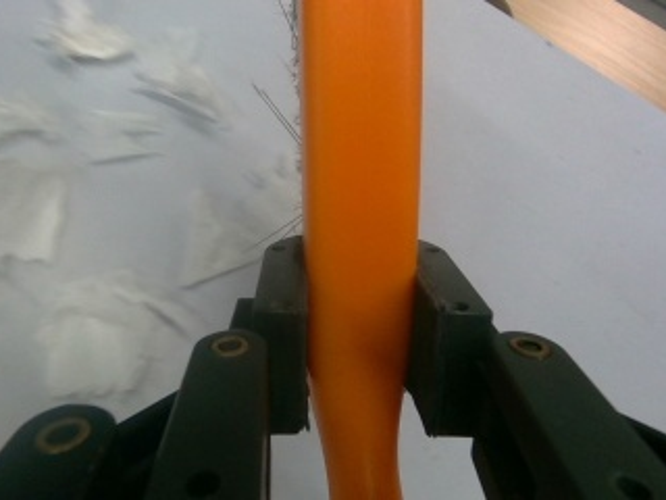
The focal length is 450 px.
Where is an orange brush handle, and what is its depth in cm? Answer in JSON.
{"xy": [363, 34], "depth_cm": 7.5}
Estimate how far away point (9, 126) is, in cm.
21.5
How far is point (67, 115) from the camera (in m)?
0.221
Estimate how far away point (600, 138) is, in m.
0.255
